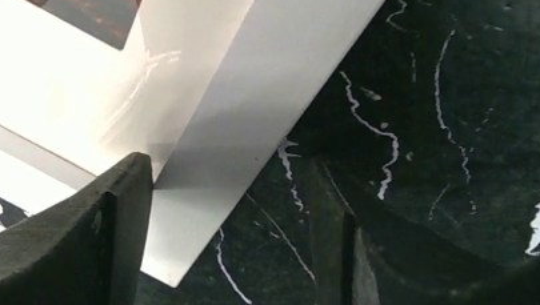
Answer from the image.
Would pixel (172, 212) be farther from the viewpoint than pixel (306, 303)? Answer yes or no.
No.
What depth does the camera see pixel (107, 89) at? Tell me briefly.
Estimated at 14.4cm.
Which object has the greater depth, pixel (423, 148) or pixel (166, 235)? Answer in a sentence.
It would be pixel (166, 235).
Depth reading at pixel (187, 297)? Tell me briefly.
Roughly 21.0cm from the viewpoint.
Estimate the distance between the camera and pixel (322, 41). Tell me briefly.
About 11.3cm.
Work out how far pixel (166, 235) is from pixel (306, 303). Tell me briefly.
Close to 5.7cm.
